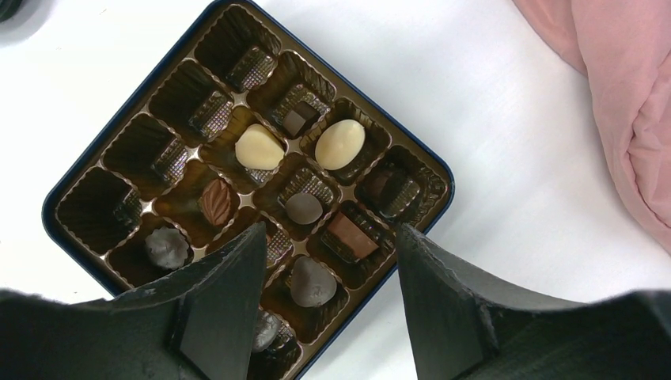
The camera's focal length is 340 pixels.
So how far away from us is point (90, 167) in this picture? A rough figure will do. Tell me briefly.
Looks like 20 centimetres.
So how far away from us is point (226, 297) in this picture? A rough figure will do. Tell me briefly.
Looks like 9 centimetres.
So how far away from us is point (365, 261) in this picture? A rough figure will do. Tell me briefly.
Looks like 22 centimetres.
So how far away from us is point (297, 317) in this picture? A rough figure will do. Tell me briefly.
Looks like 22 centimetres.
